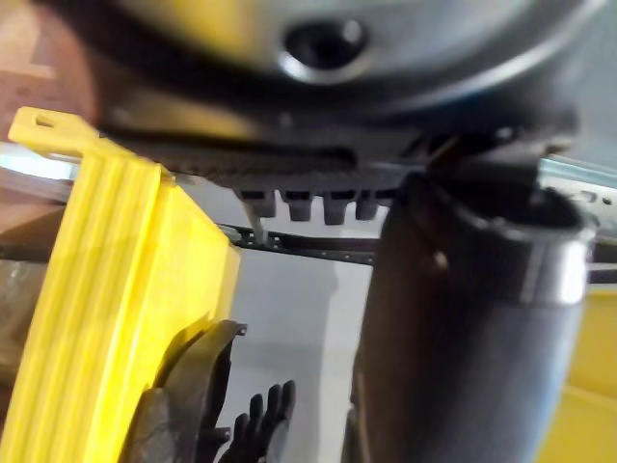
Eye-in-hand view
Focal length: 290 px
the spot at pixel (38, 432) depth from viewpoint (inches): 5.8
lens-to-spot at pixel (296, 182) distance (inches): 2.7
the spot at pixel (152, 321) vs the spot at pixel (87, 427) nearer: spot at pixel (87, 427)
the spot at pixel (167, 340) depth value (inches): 9.3
